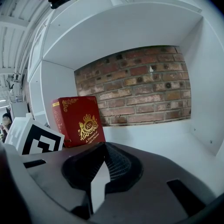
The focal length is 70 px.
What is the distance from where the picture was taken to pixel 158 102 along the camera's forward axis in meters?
0.367

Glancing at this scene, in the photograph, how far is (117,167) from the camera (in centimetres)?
7.3

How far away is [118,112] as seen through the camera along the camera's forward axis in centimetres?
44.7

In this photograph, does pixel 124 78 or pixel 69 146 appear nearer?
pixel 69 146

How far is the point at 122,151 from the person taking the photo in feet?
0.255

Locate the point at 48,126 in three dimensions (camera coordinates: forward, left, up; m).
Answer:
(0.206, 0.270, -0.065)

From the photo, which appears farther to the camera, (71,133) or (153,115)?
(153,115)

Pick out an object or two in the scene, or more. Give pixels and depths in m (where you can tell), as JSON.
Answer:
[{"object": "white side wall", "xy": [219, 100]}, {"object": "brick wall", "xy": [138, 83], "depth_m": 0.373}]

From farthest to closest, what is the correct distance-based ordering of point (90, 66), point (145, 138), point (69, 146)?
point (90, 66), point (145, 138), point (69, 146)

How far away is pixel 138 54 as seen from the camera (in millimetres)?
325

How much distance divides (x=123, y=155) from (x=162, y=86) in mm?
446

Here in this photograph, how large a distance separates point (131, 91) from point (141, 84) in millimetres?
72

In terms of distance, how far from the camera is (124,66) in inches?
14.47

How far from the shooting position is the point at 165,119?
37.8cm

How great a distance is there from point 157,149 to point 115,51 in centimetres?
63.8

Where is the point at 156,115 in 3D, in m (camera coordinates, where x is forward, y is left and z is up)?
(0.388, -0.286, -0.021)

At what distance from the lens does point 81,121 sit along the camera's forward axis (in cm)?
19.3

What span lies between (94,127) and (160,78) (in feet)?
1.484
